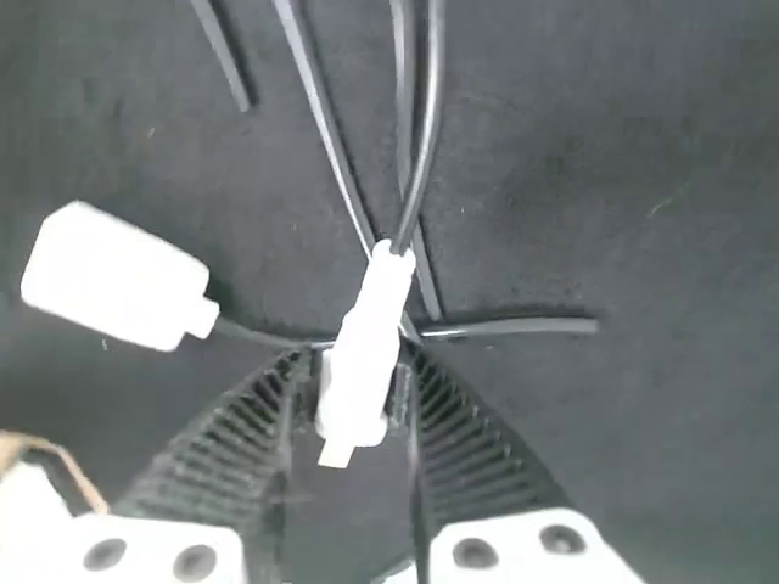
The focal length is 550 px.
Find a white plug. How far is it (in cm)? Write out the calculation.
Location: (99, 273)
Endpoints: (105, 333), (144, 232)
Size in pixels = √((144 - 105)² + (333 - 232)²) = 108 px
Real size ≈ 3.5 cm
Depth = focal length × real size / size in pixels = 550 × 3.5 / 108 = 17.8 cm
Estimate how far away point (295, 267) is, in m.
0.186
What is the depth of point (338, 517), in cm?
23.2
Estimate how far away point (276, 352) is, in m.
0.199
